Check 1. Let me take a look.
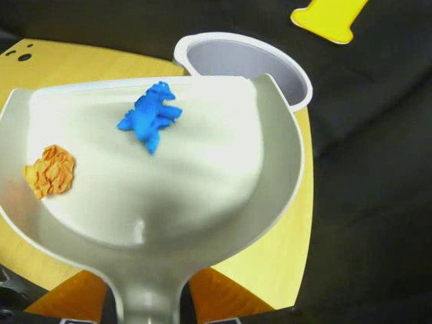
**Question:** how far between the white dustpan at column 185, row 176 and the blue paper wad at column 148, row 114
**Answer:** Approx. 5.4 centimeters

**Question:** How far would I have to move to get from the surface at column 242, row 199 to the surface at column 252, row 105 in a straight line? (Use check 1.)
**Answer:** Approx. 8.4 centimeters

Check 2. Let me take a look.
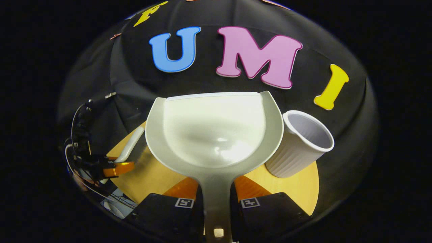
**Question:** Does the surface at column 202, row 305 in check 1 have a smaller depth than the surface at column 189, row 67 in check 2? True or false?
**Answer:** True

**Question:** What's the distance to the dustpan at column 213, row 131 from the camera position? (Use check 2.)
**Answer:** Approx. 16.4 centimeters

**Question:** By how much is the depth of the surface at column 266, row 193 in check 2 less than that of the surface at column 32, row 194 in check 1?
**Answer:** 5.5 centimeters

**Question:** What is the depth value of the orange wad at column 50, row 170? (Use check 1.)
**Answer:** Approx. 13.6 centimeters

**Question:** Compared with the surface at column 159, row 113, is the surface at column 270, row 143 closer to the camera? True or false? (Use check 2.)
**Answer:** True

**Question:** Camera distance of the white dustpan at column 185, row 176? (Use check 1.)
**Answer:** Approx. 16.3 centimeters

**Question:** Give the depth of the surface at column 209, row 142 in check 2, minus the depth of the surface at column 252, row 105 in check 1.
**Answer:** -3.2 centimeters

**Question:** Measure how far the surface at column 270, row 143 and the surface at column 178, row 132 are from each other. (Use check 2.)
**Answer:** Approx. 13.9 centimeters

